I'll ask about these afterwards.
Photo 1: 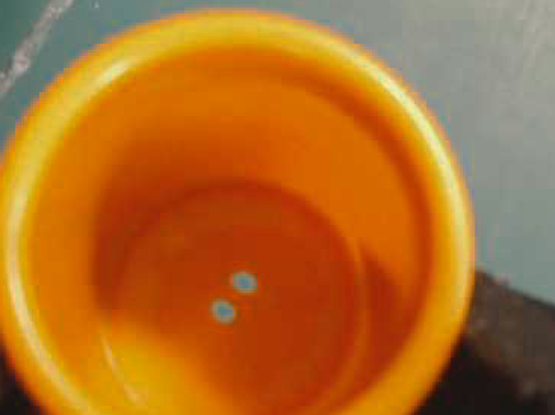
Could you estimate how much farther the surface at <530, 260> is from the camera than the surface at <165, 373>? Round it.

14cm

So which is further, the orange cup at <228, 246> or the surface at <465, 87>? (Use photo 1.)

The surface at <465, 87>

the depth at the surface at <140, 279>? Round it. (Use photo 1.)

15cm

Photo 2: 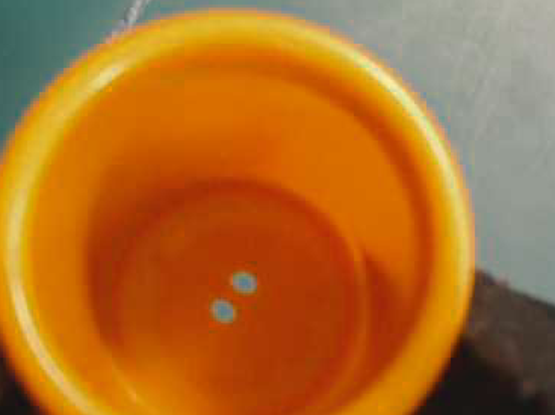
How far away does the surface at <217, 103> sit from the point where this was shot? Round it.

13cm

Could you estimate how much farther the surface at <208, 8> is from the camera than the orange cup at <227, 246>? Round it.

20cm

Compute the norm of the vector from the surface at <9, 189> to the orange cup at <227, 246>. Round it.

6cm

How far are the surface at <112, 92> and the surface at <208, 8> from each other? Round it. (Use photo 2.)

25cm

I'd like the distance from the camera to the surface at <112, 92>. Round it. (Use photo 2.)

11cm

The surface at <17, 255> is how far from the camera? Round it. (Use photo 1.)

11cm

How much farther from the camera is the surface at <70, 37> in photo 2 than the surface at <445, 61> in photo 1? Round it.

5cm

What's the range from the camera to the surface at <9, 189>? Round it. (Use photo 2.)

11cm

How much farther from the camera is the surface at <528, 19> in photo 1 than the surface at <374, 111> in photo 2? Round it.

19cm

